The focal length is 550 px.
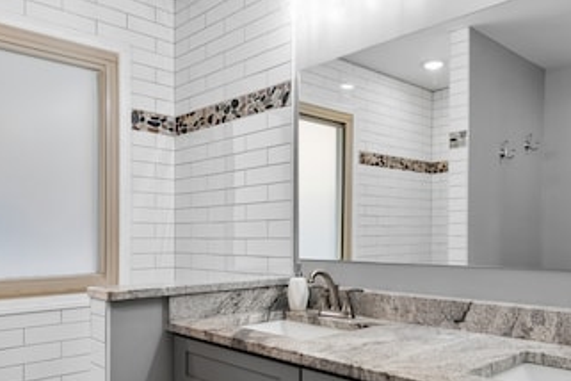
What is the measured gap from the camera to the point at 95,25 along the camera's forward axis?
3.04 meters

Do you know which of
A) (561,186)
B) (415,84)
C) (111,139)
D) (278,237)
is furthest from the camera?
(111,139)

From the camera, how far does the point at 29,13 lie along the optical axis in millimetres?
2817

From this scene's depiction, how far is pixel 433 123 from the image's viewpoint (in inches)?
76.7

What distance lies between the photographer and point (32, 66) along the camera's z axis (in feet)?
9.51

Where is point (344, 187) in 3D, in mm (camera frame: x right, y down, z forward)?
(247, -6, 2287)

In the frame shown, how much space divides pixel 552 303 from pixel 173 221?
2213mm

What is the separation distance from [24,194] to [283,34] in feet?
4.94

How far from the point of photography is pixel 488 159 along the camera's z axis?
178 centimetres

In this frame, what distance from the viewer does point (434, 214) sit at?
1.93 metres

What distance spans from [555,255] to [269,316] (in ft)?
3.68

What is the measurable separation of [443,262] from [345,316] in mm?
458

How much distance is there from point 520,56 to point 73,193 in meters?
2.27

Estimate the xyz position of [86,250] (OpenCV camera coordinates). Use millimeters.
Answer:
(-1071, 329, 2983)

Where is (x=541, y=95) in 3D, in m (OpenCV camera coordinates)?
(0.77, -0.28, 1.65)

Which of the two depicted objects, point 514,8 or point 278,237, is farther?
point 278,237

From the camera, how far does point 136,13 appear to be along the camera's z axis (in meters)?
3.21

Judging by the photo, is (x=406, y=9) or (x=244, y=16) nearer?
(x=406, y=9)

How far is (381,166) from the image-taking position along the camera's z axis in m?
2.16

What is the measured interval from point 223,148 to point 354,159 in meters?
0.88

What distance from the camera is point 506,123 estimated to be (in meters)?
1.74

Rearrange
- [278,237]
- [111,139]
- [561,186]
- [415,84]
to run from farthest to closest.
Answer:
1. [111,139]
2. [278,237]
3. [415,84]
4. [561,186]

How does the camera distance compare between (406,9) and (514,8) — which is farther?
(406,9)
